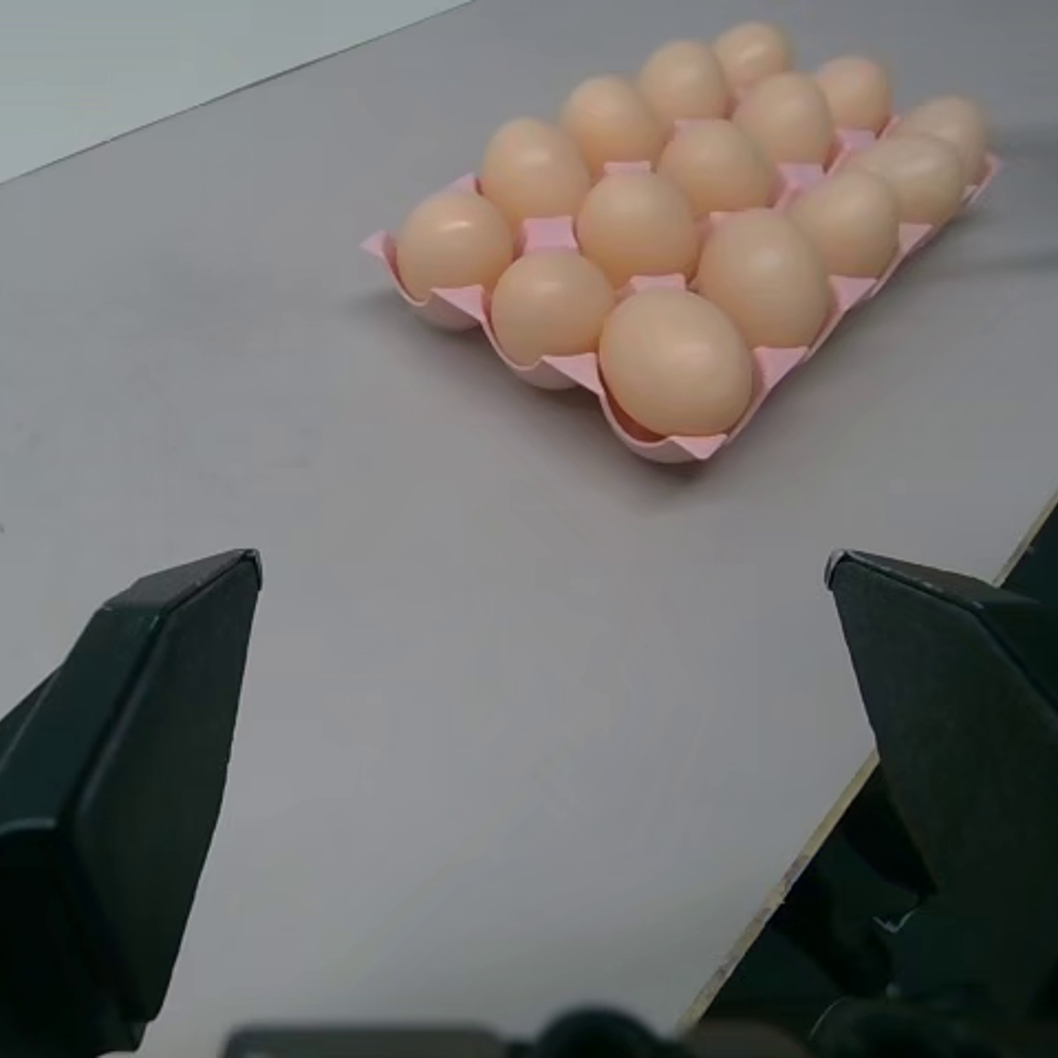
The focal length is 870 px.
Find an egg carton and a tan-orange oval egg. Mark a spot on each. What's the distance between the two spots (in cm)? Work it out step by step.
Egg carton: at (450, 307), depth ~ 27.2 cm
Tan-orange oval egg: at (759, 270), depth ~ 25.3 cm
Gap across the image ~ 9.1 cm
Depth gap = 27.2 - 25.3 = 1.9 cm
Distance = sqrt(gap across the image**2 + depth gap**2) = sqrt(9.1**2 + 1.9**2) = 9.3 cm
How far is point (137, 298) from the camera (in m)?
0.303
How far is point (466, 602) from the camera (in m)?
0.232
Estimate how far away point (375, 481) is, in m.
0.257
